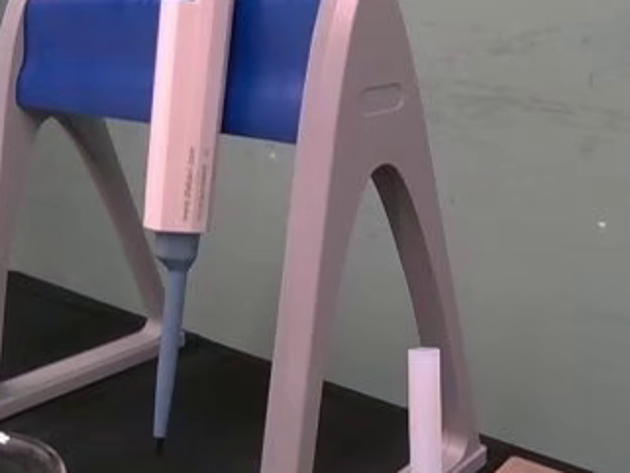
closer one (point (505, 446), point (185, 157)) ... Point (185, 157)
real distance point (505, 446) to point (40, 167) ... 1.008 meters
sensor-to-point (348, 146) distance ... 0.315 meters
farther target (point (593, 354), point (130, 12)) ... Point (593, 354)
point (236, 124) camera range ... 0.358 meters
